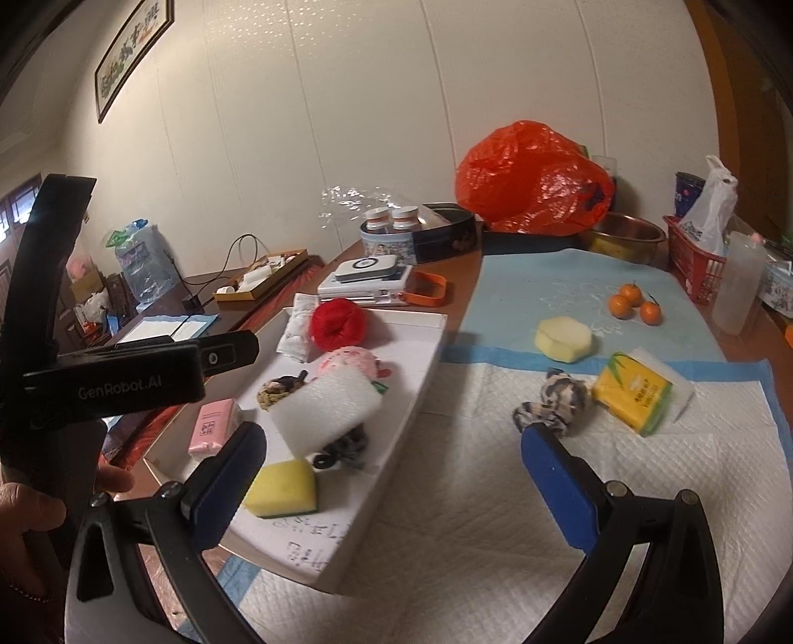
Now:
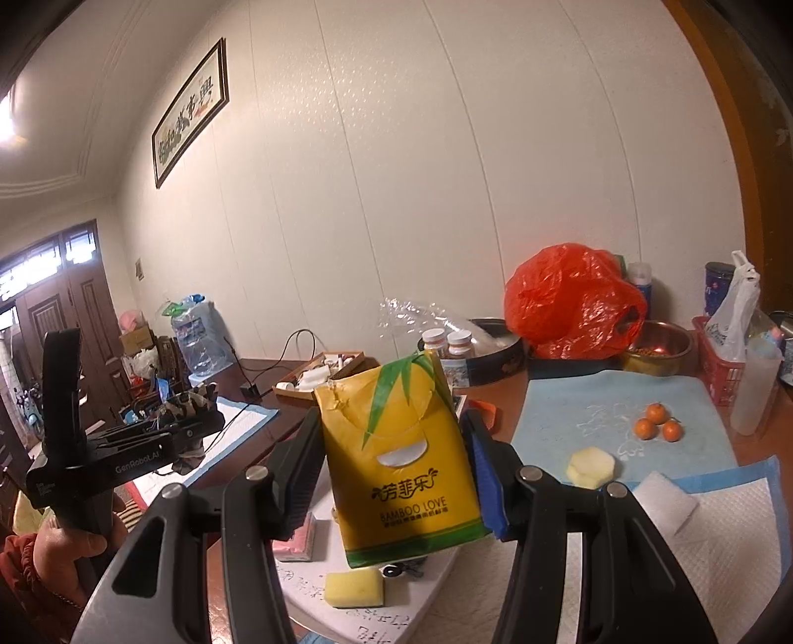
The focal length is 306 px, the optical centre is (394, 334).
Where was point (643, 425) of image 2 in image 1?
[618, 301]
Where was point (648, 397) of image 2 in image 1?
[619, 279]
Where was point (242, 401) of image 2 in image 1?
[184, 314]
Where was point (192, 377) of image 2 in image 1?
[139, 306]
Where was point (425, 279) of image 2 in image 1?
[370, 166]
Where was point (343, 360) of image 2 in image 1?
[285, 259]
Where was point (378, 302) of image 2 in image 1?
[320, 192]
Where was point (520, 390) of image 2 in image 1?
[473, 266]
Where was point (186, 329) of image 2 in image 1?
[129, 256]
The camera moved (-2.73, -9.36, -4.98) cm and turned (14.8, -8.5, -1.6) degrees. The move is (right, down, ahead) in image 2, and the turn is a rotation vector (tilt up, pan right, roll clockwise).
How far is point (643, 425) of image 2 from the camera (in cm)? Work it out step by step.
Match in image 1: (618, 301)
Lens distortion: too large to triangulate
Depth ≈ 33.2 cm
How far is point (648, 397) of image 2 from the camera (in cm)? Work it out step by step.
Match in image 1: (619, 279)
Lens distortion: too large to triangulate
Depth ≈ 40.4 cm
